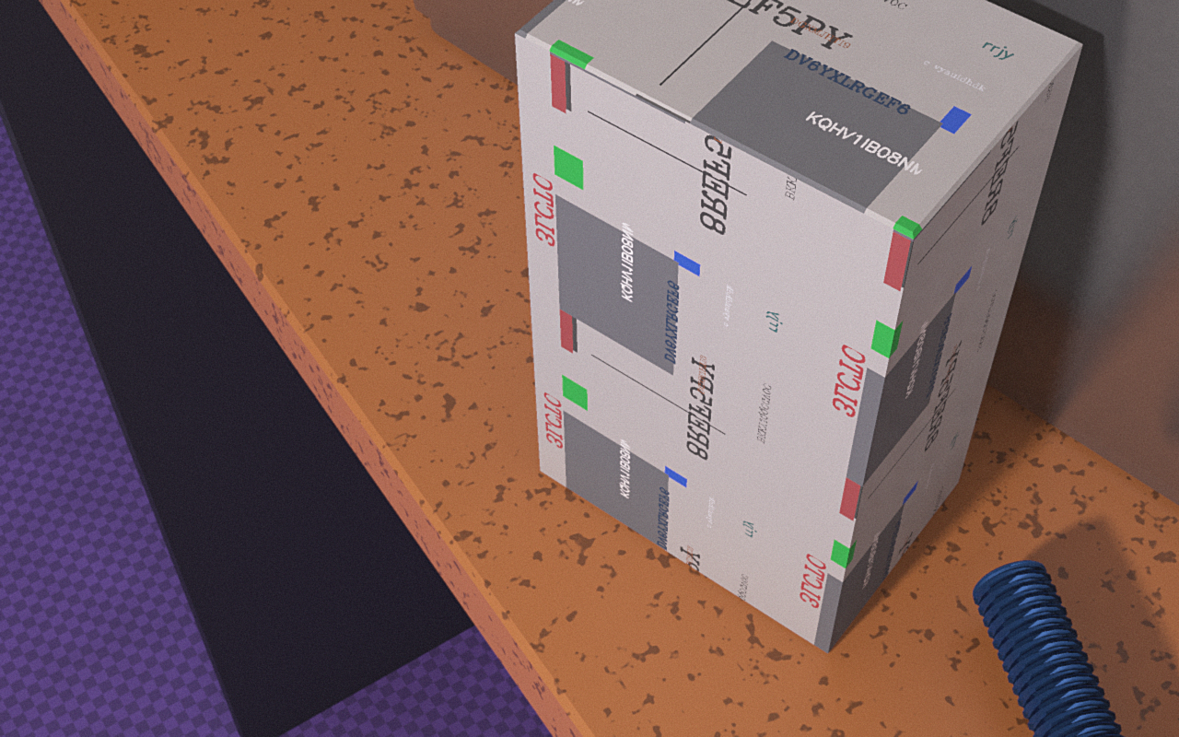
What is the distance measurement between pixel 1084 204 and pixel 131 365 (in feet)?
2.247

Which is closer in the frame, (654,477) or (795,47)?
(795,47)

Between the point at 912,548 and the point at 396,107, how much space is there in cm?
22.4

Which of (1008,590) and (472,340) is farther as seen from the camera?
(472,340)

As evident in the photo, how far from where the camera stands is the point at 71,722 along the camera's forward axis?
4.474 feet

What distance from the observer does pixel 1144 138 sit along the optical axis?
1.192ft

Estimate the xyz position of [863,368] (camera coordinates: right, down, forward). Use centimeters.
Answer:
(5.5, 0.0, 34.6)

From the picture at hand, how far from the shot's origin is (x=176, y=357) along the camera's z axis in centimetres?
98.6

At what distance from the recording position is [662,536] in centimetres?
44.9

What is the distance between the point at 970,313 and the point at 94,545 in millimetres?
1209

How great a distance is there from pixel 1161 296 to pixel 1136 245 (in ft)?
0.051

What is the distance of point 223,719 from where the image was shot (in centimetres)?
136.4

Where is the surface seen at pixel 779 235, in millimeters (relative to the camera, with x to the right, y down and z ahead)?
(37, -26, 335)

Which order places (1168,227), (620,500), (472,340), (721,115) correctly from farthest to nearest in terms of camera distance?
(472,340) > (620,500) > (1168,227) > (721,115)

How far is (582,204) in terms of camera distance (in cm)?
37.1

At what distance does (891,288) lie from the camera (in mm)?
324

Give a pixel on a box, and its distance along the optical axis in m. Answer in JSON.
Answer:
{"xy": [776, 269], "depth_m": 0.343}

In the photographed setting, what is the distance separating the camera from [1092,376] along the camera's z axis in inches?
17.46
